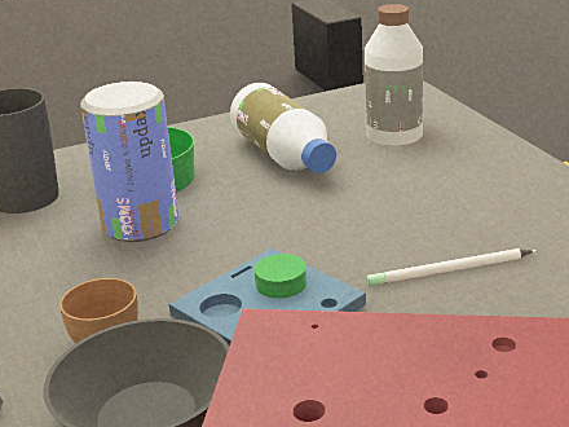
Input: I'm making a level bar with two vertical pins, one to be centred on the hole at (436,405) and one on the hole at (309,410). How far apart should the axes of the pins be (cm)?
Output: 7
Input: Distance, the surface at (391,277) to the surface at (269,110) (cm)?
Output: 25
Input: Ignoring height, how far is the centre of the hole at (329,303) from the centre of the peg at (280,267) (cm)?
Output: 5
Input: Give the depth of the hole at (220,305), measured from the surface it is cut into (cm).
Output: 1
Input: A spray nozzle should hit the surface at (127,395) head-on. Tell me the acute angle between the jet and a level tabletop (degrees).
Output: 88
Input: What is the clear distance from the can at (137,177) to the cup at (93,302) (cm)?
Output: 11
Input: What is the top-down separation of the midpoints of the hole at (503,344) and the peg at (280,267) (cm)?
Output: 21
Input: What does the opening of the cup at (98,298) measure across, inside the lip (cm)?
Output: 5
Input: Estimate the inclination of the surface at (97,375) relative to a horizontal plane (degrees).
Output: 49
